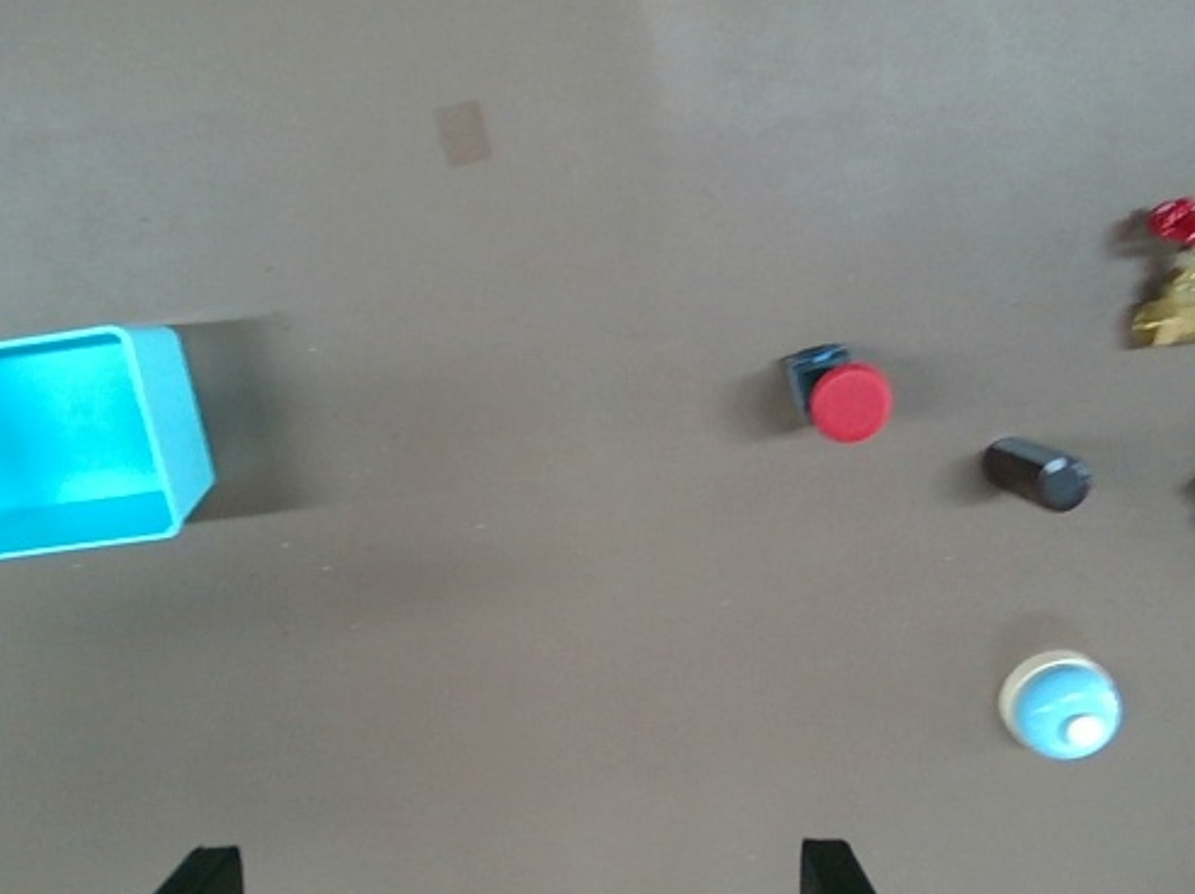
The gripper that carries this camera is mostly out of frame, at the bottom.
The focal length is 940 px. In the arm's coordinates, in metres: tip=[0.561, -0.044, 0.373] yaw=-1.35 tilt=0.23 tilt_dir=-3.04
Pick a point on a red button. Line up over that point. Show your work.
Red button: pixel (847, 403)
Spot straight below the gripper: (585, 410)
Gap right in the image ~ 0.128 m
Gap up in the image ~ 0.017 m
Image right, in the arm's axes = (cos(yaw), sin(yaw)) = (cos(-1.35), sin(-1.35)) = (0.219, -0.976)
Image up, in the arm's axes = (-sin(yaw), cos(yaw)) = (0.976, 0.219)
Move = gap right * image right + gap up * image up = 0.128 * (0.219, -0.976) + 0.017 * (0.976, 0.219) = (0.045, -0.121) m
New position = tip + move = (0.561, -0.044) + (0.045, -0.121) = (0.606, -0.165) m
Distance to move = sqrt(0.045**2 + (-0.121)**2) = 0.129 m
Lined up before moving (within 0.02 m)? 0.129 >= 0.02, so no
